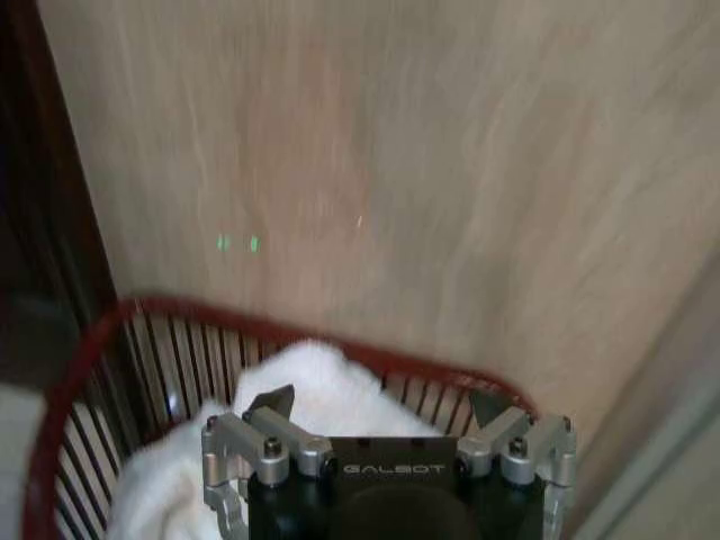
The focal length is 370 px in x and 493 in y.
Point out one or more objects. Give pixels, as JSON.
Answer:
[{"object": "towel", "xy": [303, 381]}]

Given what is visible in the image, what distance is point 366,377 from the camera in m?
0.35
